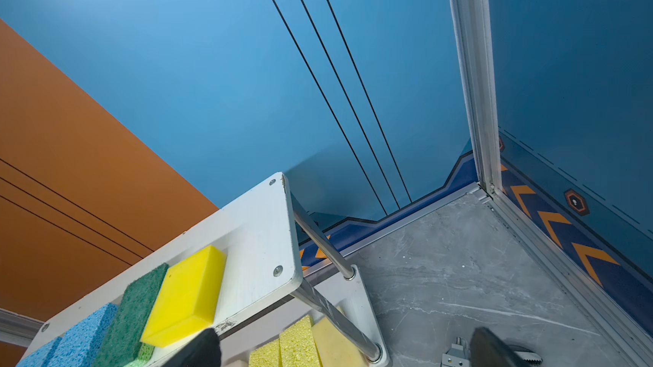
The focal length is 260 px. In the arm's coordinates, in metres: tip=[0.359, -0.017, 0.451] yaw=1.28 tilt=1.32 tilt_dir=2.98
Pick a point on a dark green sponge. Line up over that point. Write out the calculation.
Dark green sponge: at (124, 354)
Where the gripper would land: below the picture
Error right in the picture ≈ -0.292 m
Error up in the picture ≈ 0.057 m
Picture right, in the arm's axes = (cos(yaw), sin(yaw)) = (cos(1.28), sin(1.28)) = (0.287, 0.958)
Picture up, in the arm's axes = (-sin(yaw), cos(yaw)) = (-0.958, 0.287)
Move = error right × picture right + error up × picture up = -0.292 × (0.287, 0.958) + 0.057 × (-0.958, 0.287) = (-0.138, -0.263) m
New position = tip + move = (0.359, -0.017) + (-0.138, -0.263) = (0.221, -0.280) m
Length of the move = √((-0.138)² + (-0.263)²) = 0.297 m
Lined up already (within 0.02 m)? 0.297 ≥ 0.02, so no
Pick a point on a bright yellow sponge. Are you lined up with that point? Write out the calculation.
Bright yellow sponge: at (184, 307)
Where the gripper would land: below the picture
Error right in the picture ≈ -0.212 m
Error up in the picture ≈ 0.084 m
Picture right, in the arm's axes = (cos(yaw), sin(yaw)) = (cos(1.28), sin(1.28)) = (0.287, 0.958)
Picture up, in the arm's axes = (-sin(yaw), cos(yaw)) = (-0.958, 0.287)
Move = error right × picture right + error up × picture up = -0.212 × (0.287, 0.958) + 0.084 × (-0.958, 0.287) = (-0.141, -0.179) m
New position = tip + move = (0.359, -0.017) + (-0.141, -0.179) = (0.218, -0.196) m
Length of the move = √((-0.141)² + (-0.179)²) = 0.228 m
Lined up (within 0.02 m)? 0.228 ≥ 0.02, so no
